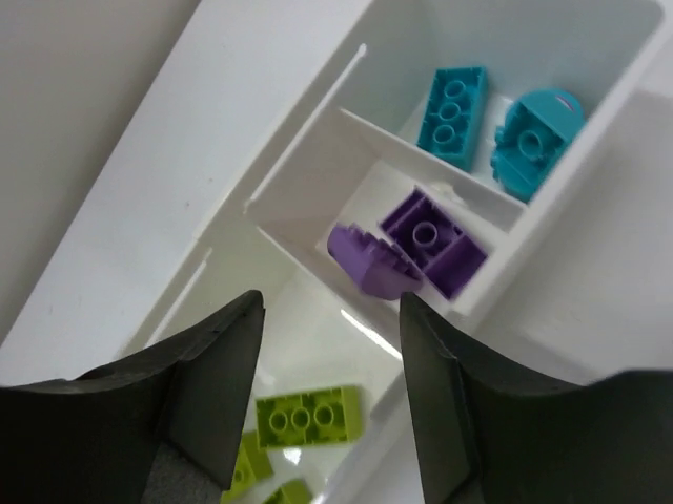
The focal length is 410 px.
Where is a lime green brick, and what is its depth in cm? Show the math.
Location: (311, 417)
Endpoints: (257, 423), (361, 413)
Size in pixels = √((361 − 257)² + (423 − 413)²) = 104 px
Physical size ≈ 6.6 cm
Depth = focal length × physical size / size in pixels = 410 × 6.6 / 104 = 26.0 cm
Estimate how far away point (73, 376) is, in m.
0.38
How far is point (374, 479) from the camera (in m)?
0.24
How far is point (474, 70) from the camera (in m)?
0.25
